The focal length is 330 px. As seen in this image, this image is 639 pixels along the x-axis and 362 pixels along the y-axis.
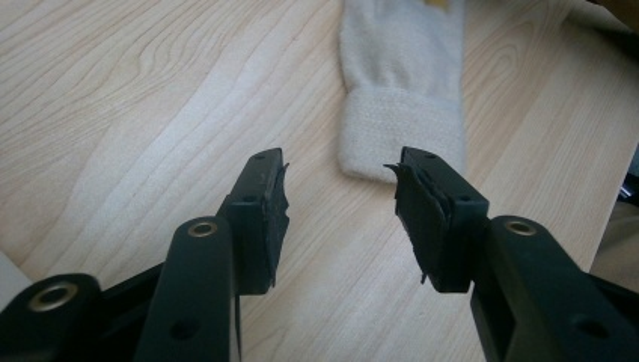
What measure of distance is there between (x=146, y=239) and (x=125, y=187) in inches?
1.11

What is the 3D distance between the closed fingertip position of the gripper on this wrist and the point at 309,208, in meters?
0.071

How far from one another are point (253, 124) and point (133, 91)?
0.220 ft

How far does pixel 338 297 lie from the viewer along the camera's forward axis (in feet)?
0.536

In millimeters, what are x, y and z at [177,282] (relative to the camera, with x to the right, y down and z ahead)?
(-26, 19, 60)

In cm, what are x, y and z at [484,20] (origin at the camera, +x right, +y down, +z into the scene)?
(13.1, -12.8, 25.9)

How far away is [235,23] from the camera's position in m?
0.207

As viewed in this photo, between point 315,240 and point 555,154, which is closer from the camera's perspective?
point 315,240

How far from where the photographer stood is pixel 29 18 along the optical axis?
18.0cm

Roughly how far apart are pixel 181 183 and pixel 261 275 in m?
0.102

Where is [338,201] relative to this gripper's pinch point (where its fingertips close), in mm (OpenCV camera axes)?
(6, 16, 73)

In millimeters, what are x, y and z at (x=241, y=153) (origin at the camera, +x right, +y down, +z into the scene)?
(-42, -15, 178)

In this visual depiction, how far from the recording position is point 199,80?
0.617ft

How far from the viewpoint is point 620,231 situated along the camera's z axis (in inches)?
9.14

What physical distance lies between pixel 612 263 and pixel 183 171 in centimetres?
27.6

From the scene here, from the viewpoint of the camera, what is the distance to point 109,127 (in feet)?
0.553

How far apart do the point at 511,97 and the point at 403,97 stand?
10.1 cm

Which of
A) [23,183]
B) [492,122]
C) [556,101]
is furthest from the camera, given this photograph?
[556,101]

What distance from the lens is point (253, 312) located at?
153 millimetres

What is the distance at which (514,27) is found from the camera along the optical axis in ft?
0.862

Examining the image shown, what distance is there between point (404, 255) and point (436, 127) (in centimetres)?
7.6

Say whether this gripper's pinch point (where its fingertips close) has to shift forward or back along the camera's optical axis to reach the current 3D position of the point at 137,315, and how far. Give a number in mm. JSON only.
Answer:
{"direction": "back", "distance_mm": 44}

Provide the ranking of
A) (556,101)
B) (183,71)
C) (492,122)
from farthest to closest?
(556,101)
(492,122)
(183,71)

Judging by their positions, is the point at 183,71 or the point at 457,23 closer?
the point at 183,71

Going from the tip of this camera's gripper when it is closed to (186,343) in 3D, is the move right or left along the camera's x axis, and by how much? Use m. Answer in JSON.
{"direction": "left", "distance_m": 0.025}

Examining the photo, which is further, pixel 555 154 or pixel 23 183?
pixel 555 154

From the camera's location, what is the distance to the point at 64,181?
155 millimetres
